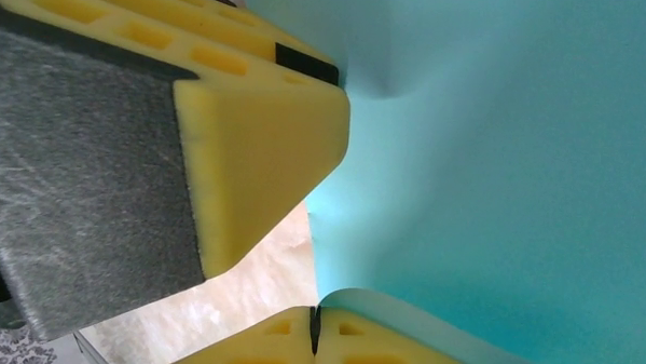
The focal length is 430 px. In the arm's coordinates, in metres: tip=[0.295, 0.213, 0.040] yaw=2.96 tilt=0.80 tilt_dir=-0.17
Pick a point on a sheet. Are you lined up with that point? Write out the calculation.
Sheet: at (508, 123)
Where the gripper would land, going straight down: (393, 271)
Error right in the image ≈ 0.021 m
Error up in the image ≈ 0.046 m
Image right, in the arm's axes = (cos(yaw), sin(yaw)) = (cos(2.96), sin(2.96)) = (-0.984, 0.181)
Image up, in the arm's axes = (-sin(yaw), cos(yaw)) = (-0.181, -0.984)
Move = error right × image right + error up × image up = 0.021 × (-0.984, 0.181) + 0.046 × (-0.181, -0.984) = (-0.029, -0.041) m
Goal = tip + move = (0.295, 0.213) + (-0.029, -0.041) = (0.266, 0.172) m
Distance to move = √((-0.029)² + (-0.041)²) = 0.050 m
Lined up (within 0.02 m)? 0.050 ≥ 0.02, so no
